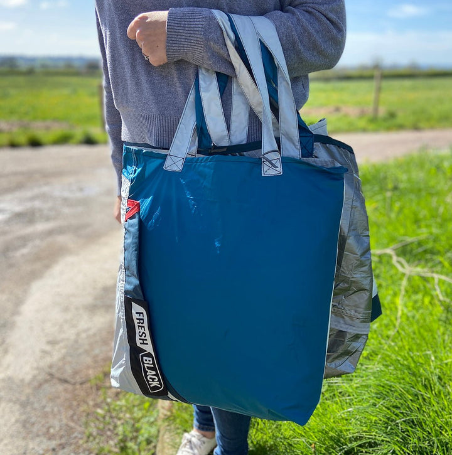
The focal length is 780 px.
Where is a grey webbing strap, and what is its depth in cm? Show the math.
Pixel: (261, 81)
Edges: (245, 16), (276, 174)
Size in pixels = sqrt((276 - 245)^2 + (174 - 16)^2) = 161 px
Physical size ≈ 29.3 cm
Depth = focal length * physical size / size in pixels = 780 * 29.3 / 161 = 142.0 cm
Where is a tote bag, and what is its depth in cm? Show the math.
Pixel: (231, 253)
Edges: (218, 407), (250, 18)
Size in pixels = sqrt((250 - 218)^2 + (407 - 18)^2) = 390 px
Physical size ≈ 68.8 cm
Depth = focal length * physical size / size in pixels = 780 * 68.8 / 390 = 137.6 cm
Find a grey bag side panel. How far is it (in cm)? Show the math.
Pixel: (349, 270)
Edges: (324, 121), (351, 371)
Size in pixels = sqrt((351 - 324)^2 + (371 - 121)^2) = 251 px
Physical size ≈ 47.0 cm
Depth = focal length * physical size / size in pixels = 780 * 47.0 / 251 = 146.1 cm
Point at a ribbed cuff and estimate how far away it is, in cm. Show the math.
Pixel: (186, 34)
Edges: (182, 59), (190, 7)
Size in pixels = sqrt((190 - 182)^2 + (59 - 7)^2) = 53 px
Physical size ≈ 9.5 cm
Depth = focal length * physical size / size in pixels = 780 * 9.5 / 53 = 139.8 cm
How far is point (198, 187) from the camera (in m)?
1.371
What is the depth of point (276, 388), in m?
1.362
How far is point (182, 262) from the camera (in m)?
1.367
